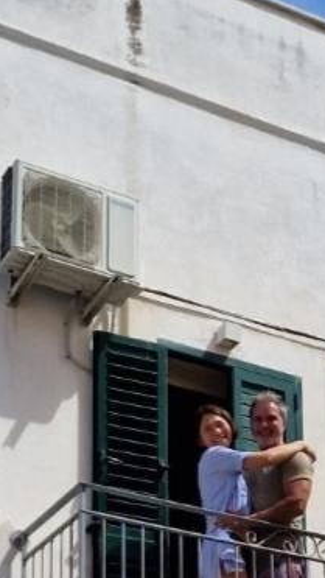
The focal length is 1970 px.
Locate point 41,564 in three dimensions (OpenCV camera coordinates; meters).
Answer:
(-0.63, 1.42, 10.18)

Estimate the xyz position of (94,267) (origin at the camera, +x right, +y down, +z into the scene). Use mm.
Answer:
(-372, -118, 10693)

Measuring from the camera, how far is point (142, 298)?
11.2 m

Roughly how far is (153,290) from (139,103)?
124cm

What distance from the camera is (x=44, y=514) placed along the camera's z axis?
1014 cm

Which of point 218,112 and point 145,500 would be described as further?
point 218,112

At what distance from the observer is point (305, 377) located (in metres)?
11.6

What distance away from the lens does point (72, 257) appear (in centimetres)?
1065

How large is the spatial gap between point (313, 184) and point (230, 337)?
1.45 meters

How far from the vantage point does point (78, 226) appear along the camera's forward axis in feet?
35.3

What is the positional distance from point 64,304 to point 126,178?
1.01 m

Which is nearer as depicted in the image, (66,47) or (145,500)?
(145,500)

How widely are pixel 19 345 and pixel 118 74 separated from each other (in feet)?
6.63

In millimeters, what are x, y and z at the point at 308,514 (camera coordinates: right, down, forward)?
(830, 1280, 11175)

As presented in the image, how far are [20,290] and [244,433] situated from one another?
1.53 m

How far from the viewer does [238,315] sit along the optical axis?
37.8 feet

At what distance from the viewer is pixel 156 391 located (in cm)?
1090

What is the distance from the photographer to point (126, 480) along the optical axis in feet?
34.9

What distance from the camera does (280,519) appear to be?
34.3 feet

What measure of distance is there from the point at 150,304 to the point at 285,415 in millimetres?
995
